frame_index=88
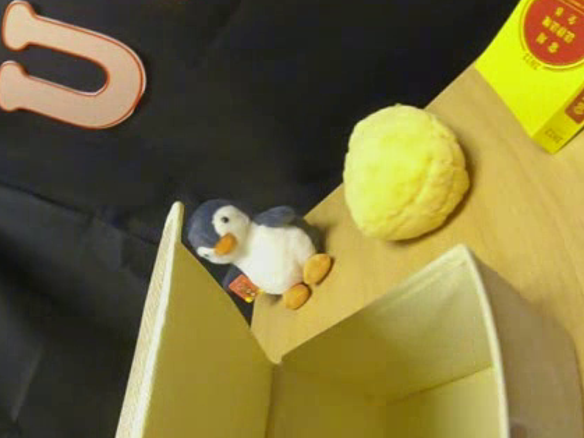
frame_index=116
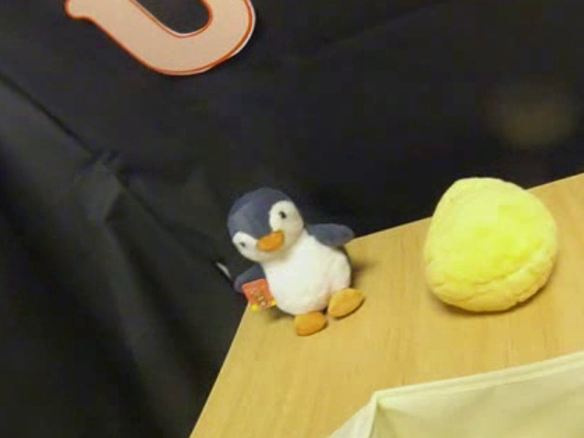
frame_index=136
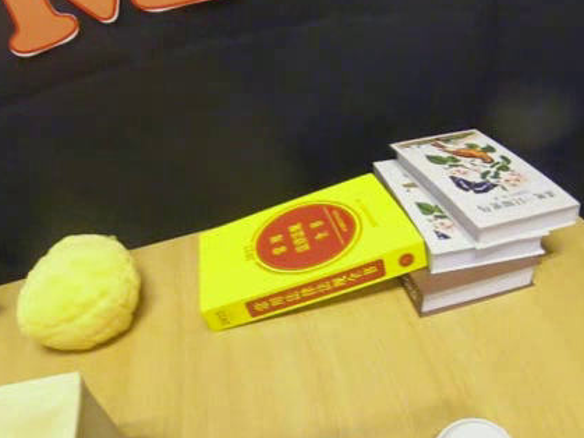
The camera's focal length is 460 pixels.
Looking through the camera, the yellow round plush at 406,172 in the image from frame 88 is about 0.49 m away.
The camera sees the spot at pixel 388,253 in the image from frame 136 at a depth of 0.48 m.
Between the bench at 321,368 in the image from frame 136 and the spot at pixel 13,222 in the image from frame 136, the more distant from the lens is the spot at pixel 13,222 in the image from frame 136.
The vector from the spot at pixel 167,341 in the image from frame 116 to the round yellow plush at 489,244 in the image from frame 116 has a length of 0.73 m.
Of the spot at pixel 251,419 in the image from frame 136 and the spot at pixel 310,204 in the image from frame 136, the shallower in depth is the spot at pixel 251,419 in the image from frame 136.
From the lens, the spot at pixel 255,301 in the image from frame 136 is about 0.49 m away.
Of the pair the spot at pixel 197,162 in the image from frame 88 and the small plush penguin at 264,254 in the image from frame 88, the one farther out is the spot at pixel 197,162 in the image from frame 88.
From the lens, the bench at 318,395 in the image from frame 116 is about 0.53 m away.
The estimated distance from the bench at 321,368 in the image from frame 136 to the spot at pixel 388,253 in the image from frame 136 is 0.15 m.
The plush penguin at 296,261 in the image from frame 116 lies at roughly 0.61 m from the camera.
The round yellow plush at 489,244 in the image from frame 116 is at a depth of 0.46 m.
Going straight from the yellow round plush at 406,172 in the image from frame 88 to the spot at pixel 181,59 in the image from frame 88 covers 0.46 m.
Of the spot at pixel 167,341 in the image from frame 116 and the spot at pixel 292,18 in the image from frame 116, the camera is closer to the spot at pixel 292,18 in the image from frame 116.
